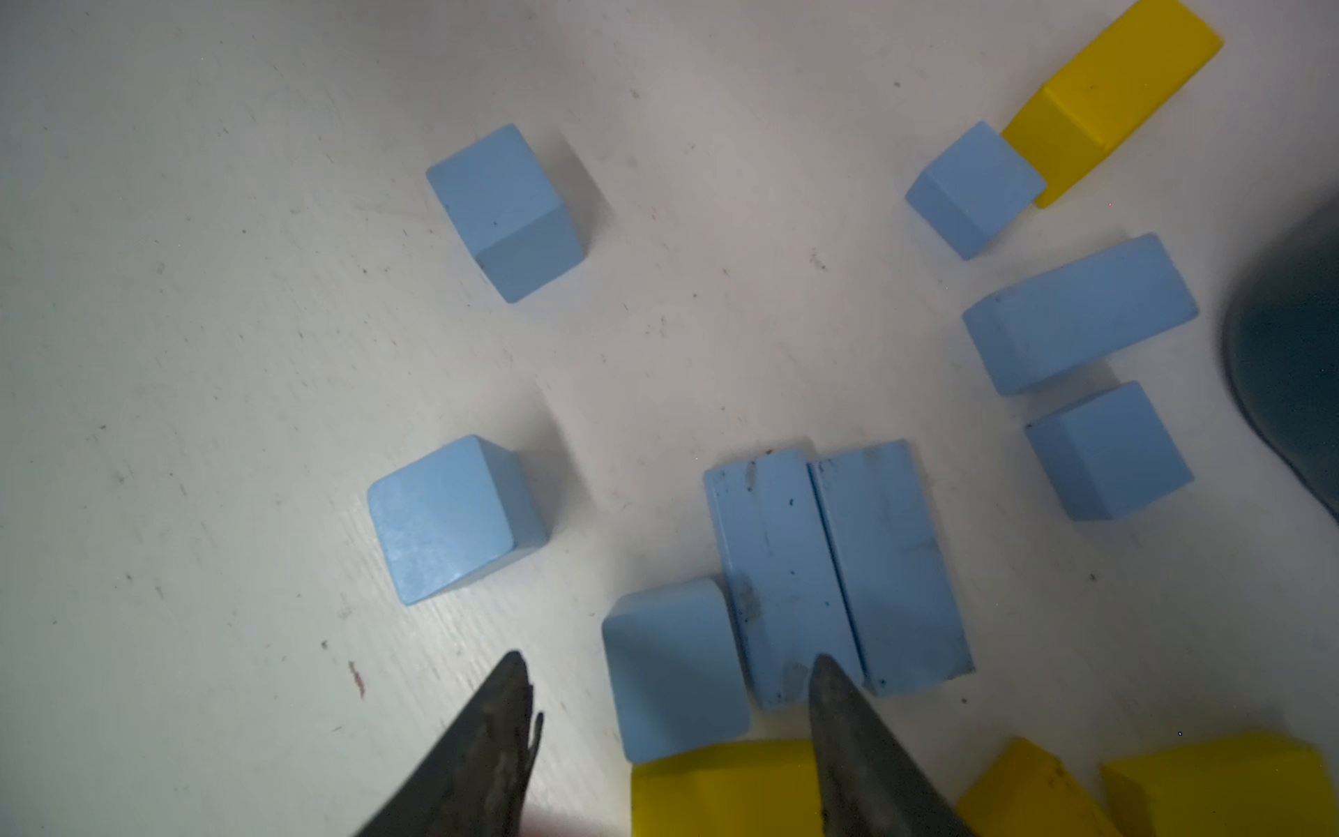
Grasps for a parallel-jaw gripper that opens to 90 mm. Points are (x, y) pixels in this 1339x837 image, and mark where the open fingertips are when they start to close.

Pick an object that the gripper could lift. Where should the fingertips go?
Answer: [[580, 678], [765, 624]]

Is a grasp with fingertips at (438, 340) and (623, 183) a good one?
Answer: Yes

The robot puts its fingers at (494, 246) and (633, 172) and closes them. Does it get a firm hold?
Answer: No

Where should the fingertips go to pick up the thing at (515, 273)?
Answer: [[448, 277], [586, 194]]

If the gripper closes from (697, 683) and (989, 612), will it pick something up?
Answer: No

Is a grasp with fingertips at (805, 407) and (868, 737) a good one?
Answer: Yes

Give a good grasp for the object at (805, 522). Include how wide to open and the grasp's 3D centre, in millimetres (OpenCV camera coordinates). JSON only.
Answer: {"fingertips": [[735, 432], [921, 707]], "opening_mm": 90, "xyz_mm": [45, 41, 141]}

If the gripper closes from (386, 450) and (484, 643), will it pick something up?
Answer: Yes

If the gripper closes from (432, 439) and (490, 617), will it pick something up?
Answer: Yes

